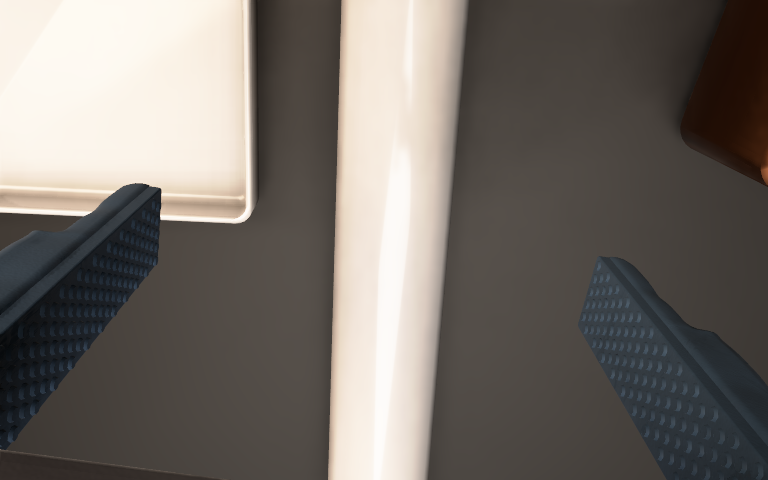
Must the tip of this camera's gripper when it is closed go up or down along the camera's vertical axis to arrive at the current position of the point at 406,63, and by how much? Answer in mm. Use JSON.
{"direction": "up", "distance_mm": 73}

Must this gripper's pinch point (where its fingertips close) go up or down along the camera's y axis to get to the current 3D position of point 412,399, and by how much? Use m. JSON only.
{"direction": "down", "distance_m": 0.067}

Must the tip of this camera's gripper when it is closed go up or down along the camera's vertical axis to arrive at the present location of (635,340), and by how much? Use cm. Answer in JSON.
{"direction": "down", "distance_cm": 1.9}

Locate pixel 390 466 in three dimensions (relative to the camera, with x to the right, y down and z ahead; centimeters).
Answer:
(0.3, 10.6, 32.7)

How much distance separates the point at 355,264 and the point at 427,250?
0.103ft

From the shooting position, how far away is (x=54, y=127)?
321 millimetres

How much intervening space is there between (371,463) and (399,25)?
0.196 metres

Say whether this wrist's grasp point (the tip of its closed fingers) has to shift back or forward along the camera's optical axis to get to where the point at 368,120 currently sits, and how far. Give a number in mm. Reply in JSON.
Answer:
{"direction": "forward", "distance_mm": 67}

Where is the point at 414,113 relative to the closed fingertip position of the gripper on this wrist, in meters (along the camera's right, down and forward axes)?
(0.014, -0.055, 0.063)

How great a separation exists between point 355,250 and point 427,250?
31 millimetres

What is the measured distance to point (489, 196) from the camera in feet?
1.103

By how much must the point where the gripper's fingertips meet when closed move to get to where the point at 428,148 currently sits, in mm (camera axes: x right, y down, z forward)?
(20, -42, 71)

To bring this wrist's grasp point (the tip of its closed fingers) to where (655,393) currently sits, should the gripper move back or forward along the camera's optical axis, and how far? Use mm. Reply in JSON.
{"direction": "back", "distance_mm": 51}

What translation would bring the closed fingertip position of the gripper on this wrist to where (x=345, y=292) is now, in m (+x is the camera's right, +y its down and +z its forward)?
(-0.015, 0.017, 0.098)

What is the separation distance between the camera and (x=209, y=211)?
0.321 m

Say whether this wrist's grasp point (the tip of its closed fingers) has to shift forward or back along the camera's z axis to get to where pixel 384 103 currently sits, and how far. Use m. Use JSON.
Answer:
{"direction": "forward", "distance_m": 0.062}

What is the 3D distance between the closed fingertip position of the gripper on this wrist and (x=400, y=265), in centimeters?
8.5

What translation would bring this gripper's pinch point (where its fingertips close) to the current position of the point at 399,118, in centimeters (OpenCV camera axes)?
(0.8, -5.3, 6.4)

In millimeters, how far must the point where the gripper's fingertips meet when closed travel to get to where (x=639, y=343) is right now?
77

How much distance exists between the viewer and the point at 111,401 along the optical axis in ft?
1.225
